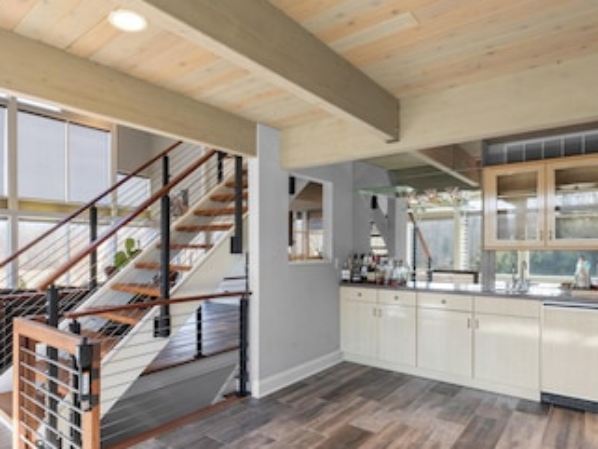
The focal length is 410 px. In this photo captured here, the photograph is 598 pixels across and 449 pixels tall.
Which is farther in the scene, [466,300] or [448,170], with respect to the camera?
[448,170]

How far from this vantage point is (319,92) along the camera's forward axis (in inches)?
91.0

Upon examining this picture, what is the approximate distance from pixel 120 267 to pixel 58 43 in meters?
2.82

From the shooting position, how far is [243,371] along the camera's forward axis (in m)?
3.53

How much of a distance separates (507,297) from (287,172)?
2.21 m

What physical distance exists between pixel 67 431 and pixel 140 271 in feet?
6.30

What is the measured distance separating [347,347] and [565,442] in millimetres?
2061

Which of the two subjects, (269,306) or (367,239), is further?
(367,239)

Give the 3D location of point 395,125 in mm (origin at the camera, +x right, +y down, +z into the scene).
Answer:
(651, -689, 3185)

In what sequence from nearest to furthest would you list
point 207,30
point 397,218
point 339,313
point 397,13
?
point 207,30, point 397,13, point 339,313, point 397,218

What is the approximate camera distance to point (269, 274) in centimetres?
370

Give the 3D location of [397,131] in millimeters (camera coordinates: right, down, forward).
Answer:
(670, -653, 3209)

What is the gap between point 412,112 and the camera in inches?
126

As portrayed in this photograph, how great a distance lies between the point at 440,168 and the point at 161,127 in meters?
3.03

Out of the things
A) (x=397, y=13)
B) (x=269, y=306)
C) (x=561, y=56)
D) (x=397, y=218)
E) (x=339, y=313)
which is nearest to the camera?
(x=397, y=13)

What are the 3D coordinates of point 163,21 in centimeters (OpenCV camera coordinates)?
(-53, -75, 155)

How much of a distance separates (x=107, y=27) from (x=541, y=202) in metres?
3.75

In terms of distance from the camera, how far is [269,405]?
10.8ft

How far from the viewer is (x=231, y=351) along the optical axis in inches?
173

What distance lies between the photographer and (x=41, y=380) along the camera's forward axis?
2.25 meters

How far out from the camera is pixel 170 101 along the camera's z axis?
282 cm

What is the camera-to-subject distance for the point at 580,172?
13.1ft

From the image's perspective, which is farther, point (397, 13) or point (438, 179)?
point (438, 179)
